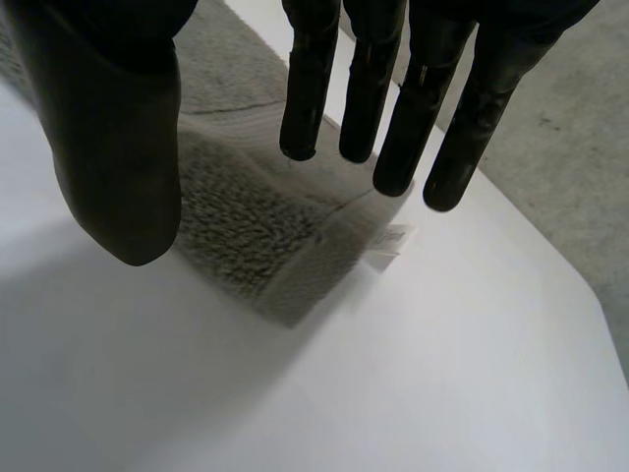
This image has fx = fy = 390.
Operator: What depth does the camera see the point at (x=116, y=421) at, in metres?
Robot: About 0.132 m
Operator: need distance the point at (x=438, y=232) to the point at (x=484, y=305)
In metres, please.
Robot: About 0.078 m
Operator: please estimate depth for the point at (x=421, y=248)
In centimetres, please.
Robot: About 32.6 cm
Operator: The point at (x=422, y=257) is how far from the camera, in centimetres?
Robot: About 31.7 cm
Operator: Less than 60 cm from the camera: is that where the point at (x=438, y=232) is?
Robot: Yes
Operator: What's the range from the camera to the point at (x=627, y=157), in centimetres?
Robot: About 50.6 cm
